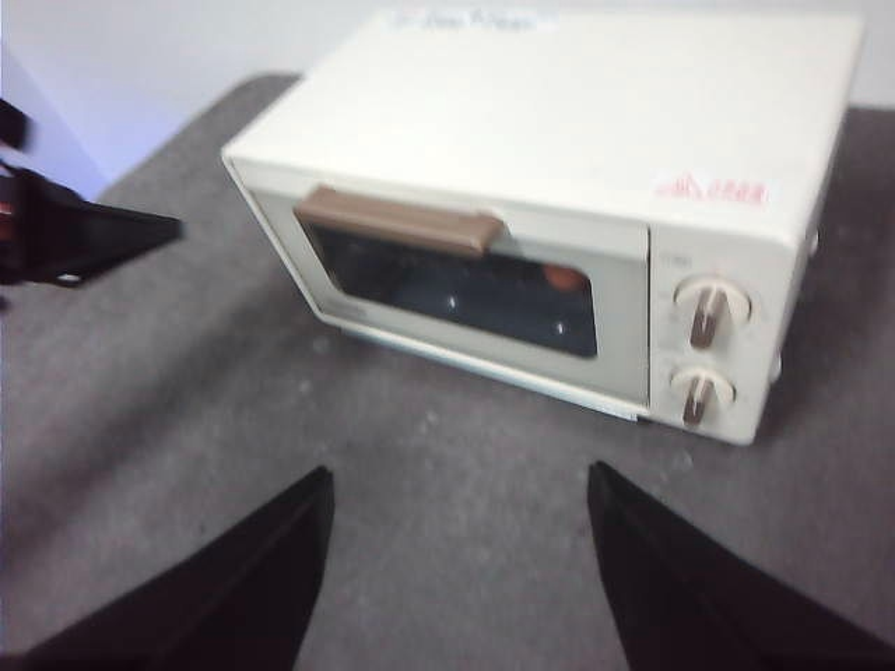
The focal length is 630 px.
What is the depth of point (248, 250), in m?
0.69
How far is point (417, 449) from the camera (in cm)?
48.2
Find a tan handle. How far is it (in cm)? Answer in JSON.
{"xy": [449, 231], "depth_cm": 34.2}
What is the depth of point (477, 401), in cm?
49.9
